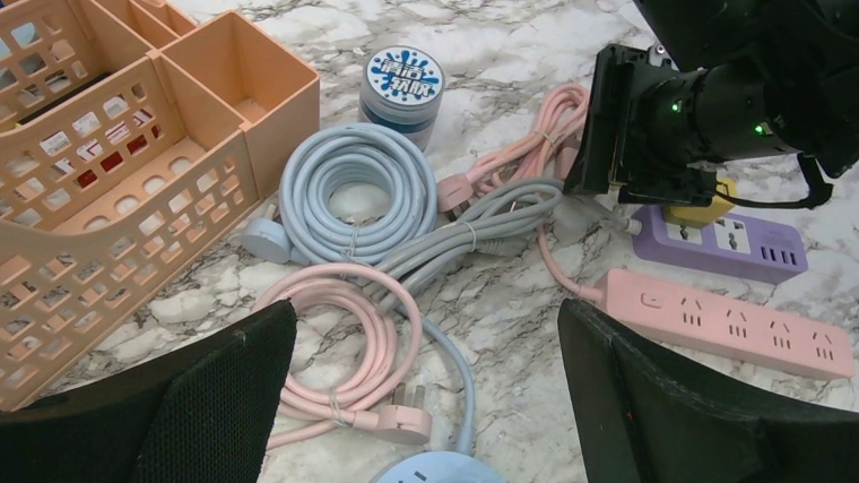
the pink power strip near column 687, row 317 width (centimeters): 4.8
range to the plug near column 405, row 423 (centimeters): 30.3
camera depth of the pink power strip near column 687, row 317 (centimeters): 39.1
